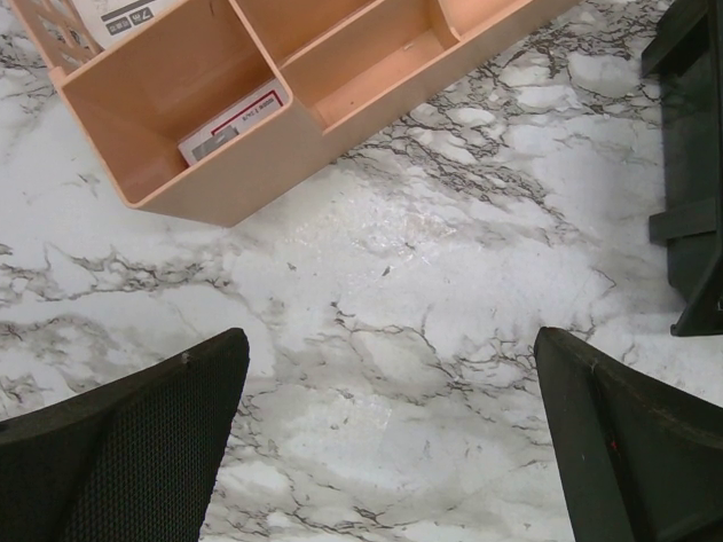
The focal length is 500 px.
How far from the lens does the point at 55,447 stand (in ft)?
0.24

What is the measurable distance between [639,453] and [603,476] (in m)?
0.02

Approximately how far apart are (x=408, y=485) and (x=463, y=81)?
23.2 cm

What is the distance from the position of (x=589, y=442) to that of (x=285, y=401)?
0.22 meters

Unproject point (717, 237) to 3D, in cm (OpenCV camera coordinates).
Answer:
(14.4, -1.4, 18.5)

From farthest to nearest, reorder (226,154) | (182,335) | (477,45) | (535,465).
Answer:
(182,335), (535,465), (477,45), (226,154)

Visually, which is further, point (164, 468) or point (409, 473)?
point (409, 473)

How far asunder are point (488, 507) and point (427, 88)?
0.23 metres

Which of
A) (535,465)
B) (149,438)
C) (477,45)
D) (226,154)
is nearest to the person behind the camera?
(149,438)

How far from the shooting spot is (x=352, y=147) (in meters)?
0.28

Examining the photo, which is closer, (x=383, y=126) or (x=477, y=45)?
(x=477, y=45)

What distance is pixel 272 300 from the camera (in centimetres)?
29.7

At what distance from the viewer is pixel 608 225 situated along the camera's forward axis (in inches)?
10.30

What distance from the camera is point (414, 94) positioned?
26.1 cm

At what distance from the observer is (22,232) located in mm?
327

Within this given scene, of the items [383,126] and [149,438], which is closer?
[149,438]

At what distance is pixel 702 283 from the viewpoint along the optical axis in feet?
0.65

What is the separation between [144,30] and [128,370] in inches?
7.62

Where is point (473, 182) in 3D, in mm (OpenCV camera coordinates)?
(64, -50, 276)

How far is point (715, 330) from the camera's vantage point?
0.716 feet

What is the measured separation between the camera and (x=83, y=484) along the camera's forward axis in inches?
3.09

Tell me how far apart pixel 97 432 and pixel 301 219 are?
22.0 cm

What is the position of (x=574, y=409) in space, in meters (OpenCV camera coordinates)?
(0.050, 0.032, 0.111)
